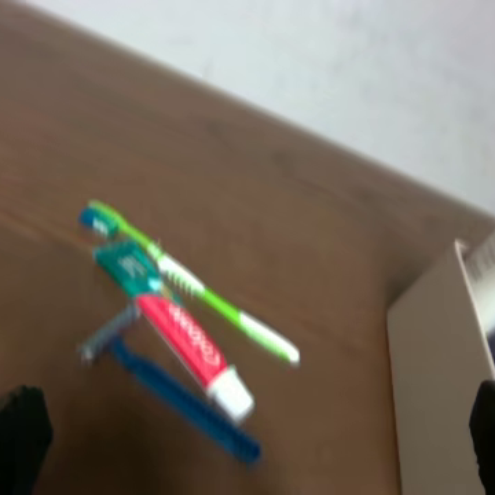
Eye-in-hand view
> To push the toothpaste tube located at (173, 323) off the nearer of the photo's left and right edges, which side of it do I poke, left or right?
right
> If the toothpaste tube were nudged away from the picture's centre line, which way would it travel, left or right?
left
